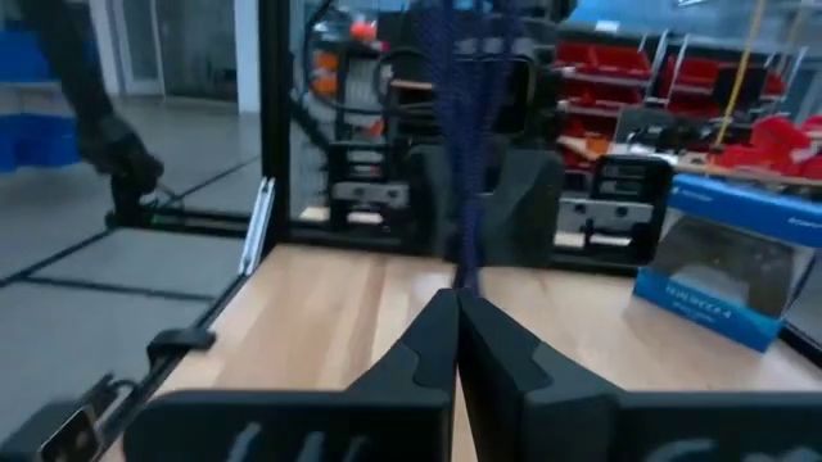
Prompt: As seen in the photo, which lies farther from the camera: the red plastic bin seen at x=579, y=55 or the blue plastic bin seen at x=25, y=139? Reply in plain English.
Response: It's the red plastic bin.

